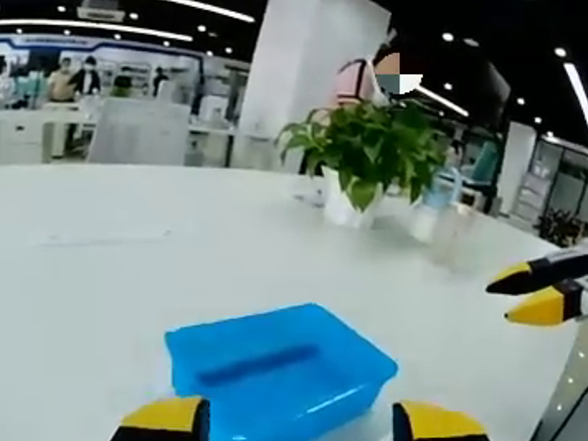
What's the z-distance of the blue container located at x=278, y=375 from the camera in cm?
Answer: 32cm
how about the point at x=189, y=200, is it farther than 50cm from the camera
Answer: yes
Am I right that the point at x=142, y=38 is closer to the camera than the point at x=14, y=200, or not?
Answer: no
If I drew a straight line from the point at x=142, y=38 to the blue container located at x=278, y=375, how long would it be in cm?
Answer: 550cm
